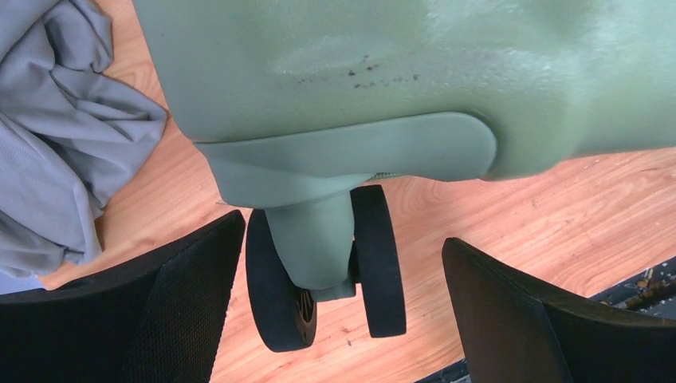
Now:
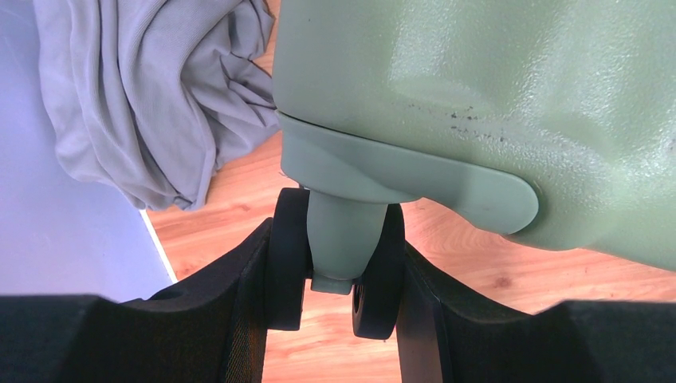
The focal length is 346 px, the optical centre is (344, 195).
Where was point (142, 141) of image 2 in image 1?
out of view
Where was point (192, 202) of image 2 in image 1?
[83, 252]
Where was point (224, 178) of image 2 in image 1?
[114, 215]
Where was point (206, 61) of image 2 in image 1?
[26, 80]
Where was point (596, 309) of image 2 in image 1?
on the gripper
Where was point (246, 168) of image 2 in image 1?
[136, 197]
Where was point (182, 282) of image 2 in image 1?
moved
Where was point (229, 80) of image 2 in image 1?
[77, 100]
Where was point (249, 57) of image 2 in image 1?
[94, 69]
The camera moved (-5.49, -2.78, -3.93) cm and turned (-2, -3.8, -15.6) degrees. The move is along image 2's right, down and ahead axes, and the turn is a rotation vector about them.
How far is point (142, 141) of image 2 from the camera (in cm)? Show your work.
In image 1: out of view, so can't triangulate
Depth ≈ 28.8 cm
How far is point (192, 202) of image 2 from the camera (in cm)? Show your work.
In image 1: (83, 252)
Lens distortion: small
Corrected for the turn = (83, 252) rotated by (2, 3.8, 15.6) degrees = (114, 172)
Disparity in x = 114 - 192 = -78 px
Pixels from centre = 114 - 344 = -230 px
Depth = (focal length * move right - pixels from centre * move ahead) / disparity = (346 * (-5.49) - (-230) * (-3.93)) / (-78) = (-1899.54 - 903.9) / (-78) = -2803.44 / (-78) = 35.9 cm
